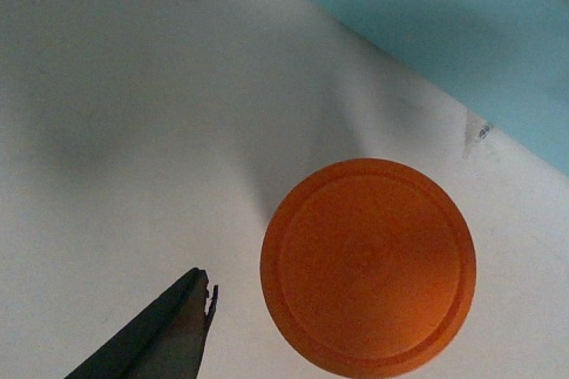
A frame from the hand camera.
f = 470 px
please estimate depth for the orange cylinder
(in centimeters) Roughly is fine.

About 10 cm.

